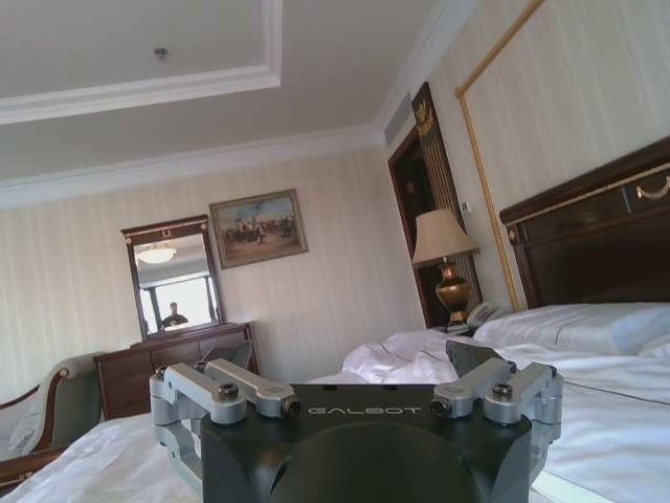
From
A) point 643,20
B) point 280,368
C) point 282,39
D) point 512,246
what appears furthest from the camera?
point 280,368

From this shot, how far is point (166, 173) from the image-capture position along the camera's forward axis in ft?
12.088

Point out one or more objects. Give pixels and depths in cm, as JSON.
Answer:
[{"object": "pillows", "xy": [586, 326], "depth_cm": 129.8}]

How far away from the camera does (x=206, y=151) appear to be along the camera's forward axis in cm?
371.4

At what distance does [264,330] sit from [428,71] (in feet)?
8.001

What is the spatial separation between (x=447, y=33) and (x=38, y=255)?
141.55 inches

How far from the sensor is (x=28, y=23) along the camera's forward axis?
2.047m

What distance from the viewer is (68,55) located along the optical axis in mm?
2319

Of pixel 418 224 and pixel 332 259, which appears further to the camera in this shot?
pixel 332 259

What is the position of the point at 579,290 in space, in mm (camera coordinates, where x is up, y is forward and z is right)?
(-161, 1756, 1079)

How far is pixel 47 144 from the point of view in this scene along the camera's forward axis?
117.12 inches

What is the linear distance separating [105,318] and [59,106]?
1709 millimetres

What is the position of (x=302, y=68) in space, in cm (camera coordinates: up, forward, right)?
(127.1, 280.6, -19.1)

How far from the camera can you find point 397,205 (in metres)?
3.923

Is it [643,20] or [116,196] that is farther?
[116,196]

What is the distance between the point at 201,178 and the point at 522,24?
280.4cm

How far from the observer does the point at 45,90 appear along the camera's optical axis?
2.572m

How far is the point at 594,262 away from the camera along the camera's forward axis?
1.647 m
